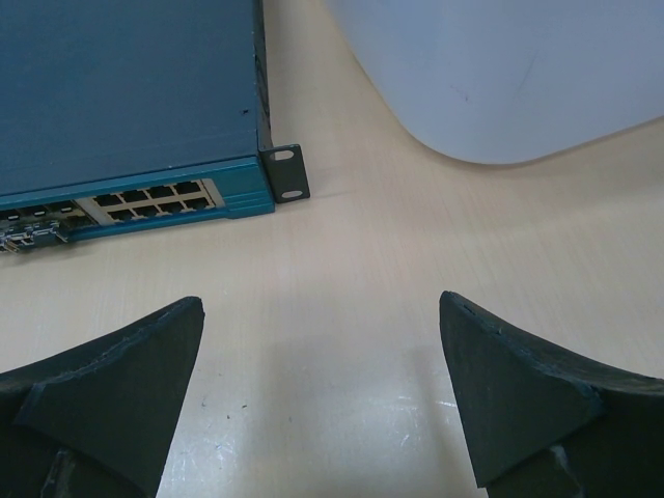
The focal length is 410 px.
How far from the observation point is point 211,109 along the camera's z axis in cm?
21.2

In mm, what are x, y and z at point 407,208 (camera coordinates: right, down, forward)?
(40, -24, 224)

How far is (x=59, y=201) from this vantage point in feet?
0.642

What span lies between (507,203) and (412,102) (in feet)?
0.247

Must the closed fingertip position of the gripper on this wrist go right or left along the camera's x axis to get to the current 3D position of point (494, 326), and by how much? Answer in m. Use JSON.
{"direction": "right", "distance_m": 0.048}

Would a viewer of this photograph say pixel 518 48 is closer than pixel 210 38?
Yes

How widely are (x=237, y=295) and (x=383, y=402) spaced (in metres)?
0.087

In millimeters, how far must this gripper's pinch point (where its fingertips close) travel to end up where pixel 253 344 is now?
59

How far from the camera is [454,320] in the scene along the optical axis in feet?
0.431

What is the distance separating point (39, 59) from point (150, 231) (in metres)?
0.130

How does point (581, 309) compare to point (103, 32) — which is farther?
point (103, 32)

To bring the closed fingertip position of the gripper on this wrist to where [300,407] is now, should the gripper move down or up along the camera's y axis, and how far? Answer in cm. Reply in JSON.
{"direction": "down", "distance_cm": 4.8}

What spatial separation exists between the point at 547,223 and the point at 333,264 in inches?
4.47

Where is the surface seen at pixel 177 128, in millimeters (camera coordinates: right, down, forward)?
(-79, -63, 207)

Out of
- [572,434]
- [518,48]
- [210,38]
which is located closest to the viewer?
[572,434]

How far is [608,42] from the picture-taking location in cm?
16.2

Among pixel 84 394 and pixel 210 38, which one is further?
pixel 210 38

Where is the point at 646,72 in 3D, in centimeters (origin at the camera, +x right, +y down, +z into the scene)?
(15.0, -8.6, 19.4)

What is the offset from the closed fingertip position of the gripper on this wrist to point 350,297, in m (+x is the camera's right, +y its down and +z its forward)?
(0.013, 0.003, 0.052)

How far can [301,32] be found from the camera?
30.9 cm

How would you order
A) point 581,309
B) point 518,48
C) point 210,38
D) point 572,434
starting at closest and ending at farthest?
point 572,434, point 518,48, point 581,309, point 210,38

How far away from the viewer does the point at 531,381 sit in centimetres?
8.1

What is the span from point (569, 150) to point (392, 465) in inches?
7.73

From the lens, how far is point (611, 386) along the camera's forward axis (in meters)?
0.067

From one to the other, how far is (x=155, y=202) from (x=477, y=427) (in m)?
0.181

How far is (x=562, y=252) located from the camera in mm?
204

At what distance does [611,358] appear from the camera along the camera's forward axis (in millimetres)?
177
